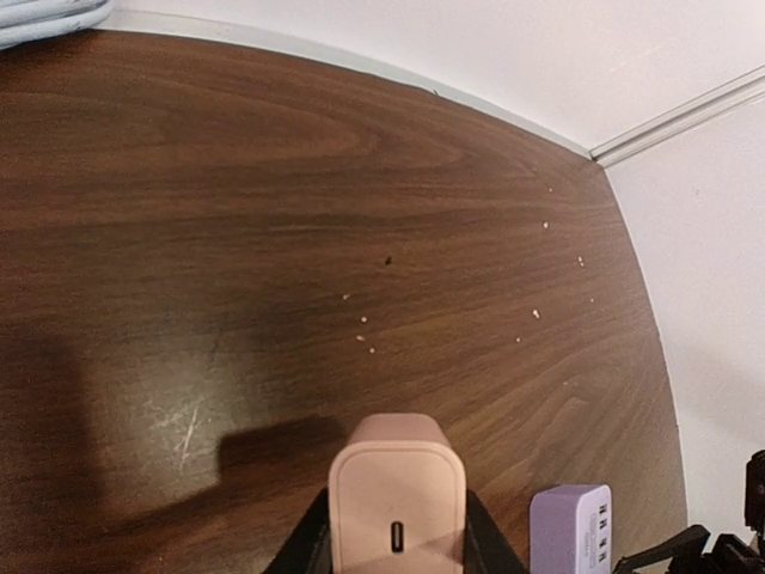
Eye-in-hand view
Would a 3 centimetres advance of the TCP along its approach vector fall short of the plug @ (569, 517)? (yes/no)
Yes.

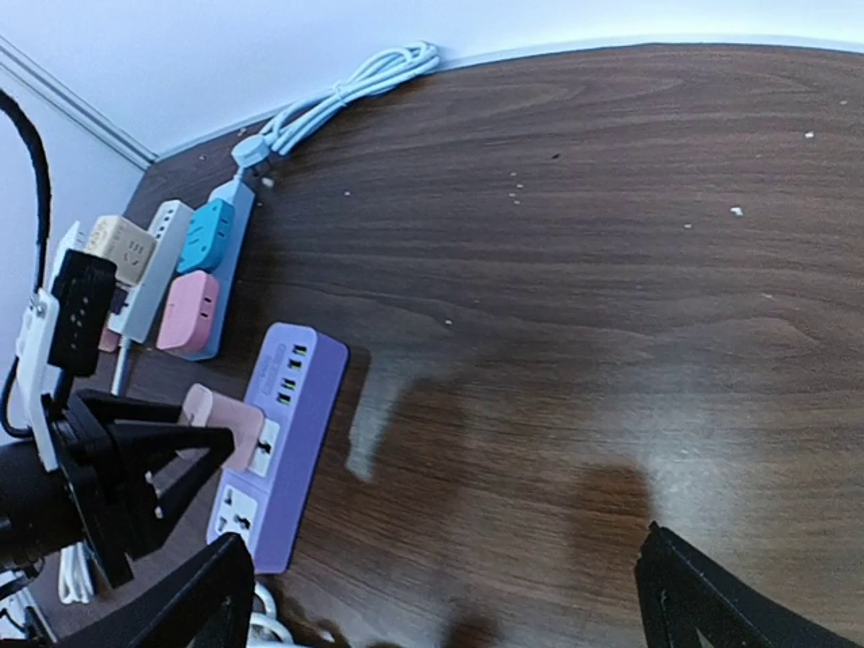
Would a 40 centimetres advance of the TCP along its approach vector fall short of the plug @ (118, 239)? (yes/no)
No.

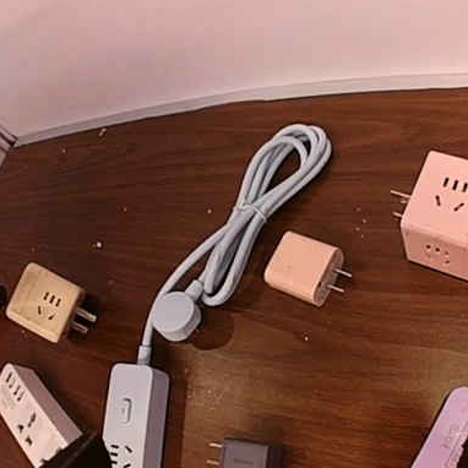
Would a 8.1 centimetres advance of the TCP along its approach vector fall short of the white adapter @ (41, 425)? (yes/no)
Yes.

